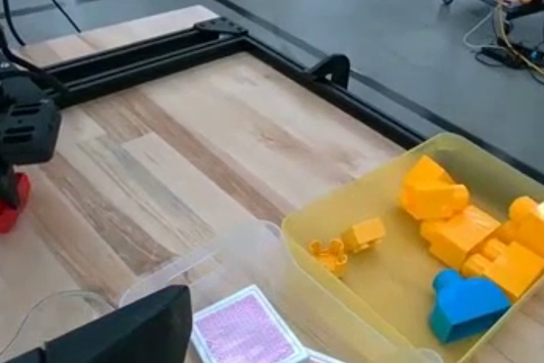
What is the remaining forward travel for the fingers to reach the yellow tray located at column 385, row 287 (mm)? Along where the gripper points, the separation between its tips and the yellow tray located at column 385, row 287 is 335 mm.
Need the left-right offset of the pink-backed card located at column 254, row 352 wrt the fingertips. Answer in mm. Relative to the jaws, the side-to-side position of the pink-backed card located at column 254, row 352 is 68 mm to the left.
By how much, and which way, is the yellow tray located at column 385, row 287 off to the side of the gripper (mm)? The off-center distance of the yellow tray located at column 385, row 287 from the gripper centerline is 39 mm to the right.
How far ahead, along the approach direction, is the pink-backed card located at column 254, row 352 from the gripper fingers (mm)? Moving straight along its axis, the tool tip reaches the level of the pink-backed card located at column 254, row 352 after 220 mm.
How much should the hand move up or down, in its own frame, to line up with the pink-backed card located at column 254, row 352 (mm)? In the wrist camera image, the vertical offset of the pink-backed card located at column 254, row 352 from the gripper's pointing line is 166 mm down.
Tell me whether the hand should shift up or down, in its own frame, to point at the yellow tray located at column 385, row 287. To aim directly at the yellow tray located at column 385, row 287, the end effector must shift, in its own frame, down.
